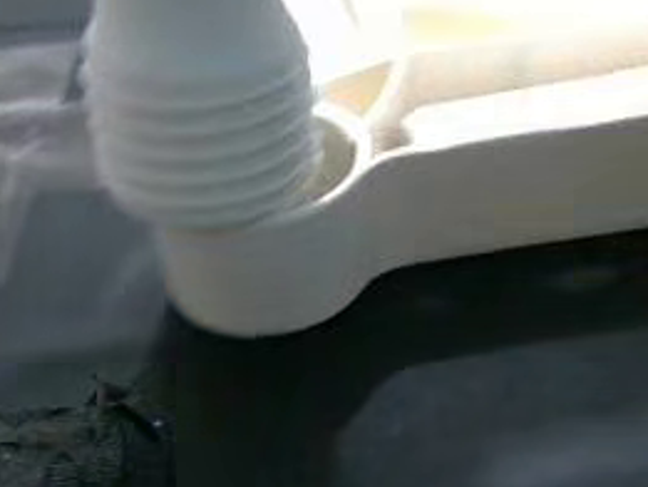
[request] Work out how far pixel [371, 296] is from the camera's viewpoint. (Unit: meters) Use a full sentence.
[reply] From the lens, pixel [371, 296] is about 0.193 m away.
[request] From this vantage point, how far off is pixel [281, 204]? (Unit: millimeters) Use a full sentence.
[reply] Measured from the camera, pixel [281, 204] is 180 mm away.
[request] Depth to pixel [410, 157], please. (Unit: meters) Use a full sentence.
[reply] In camera coordinates, pixel [410, 157] has a depth of 0.183 m.
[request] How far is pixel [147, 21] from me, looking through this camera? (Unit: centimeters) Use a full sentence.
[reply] From the lens, pixel [147, 21] is about 15.7 cm away.
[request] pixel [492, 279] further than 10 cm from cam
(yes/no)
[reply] yes
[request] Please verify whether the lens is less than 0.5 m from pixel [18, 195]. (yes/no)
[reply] yes
